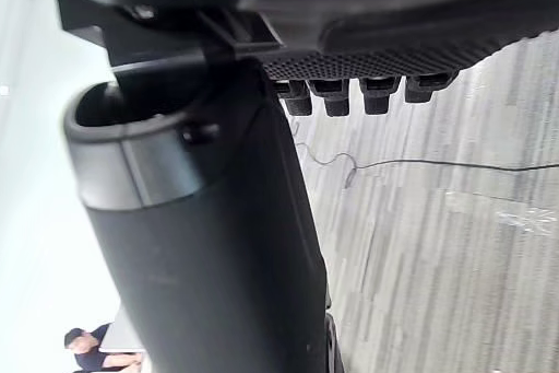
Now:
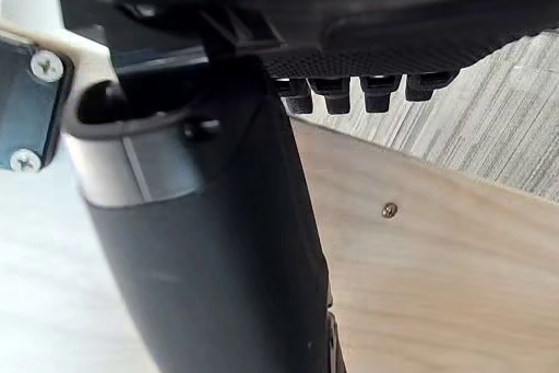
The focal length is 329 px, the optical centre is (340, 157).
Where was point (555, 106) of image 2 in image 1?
[489, 224]
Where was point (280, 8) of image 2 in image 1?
on the gripper
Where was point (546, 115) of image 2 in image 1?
[485, 233]
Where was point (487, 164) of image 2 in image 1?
[452, 288]
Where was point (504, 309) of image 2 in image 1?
out of view
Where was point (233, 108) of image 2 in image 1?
on the gripper
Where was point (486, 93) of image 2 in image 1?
[431, 219]
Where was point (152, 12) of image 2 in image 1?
on the gripper
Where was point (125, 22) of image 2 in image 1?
on the gripper
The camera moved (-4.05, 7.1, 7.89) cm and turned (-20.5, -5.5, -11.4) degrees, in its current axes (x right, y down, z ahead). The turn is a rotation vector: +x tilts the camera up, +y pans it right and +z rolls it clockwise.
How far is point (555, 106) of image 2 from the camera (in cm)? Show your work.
Same point in image 1: (489, 224)
Lens distortion: small
Without the rotation = (489, 224) rotated by (20.5, 5.5, 11.4) degrees = (520, 138)
Disparity in x = 520 - 555 = -35 px
Pixels from centre = 520 - 340 = 180 px
Depth = (focal length * move right - pixels from centre * move ahead) / disparity = (329 * (-4.05) - 180 * 7.89) / (-35) = (-1332.45 - 1420.2) / (-35) = -2752.65 / (-35) = 78.6 cm
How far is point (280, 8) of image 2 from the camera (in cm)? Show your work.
Same point in image 1: it moves with the camera, so can't triangulate
Estimated depth ≈ 5.0 cm
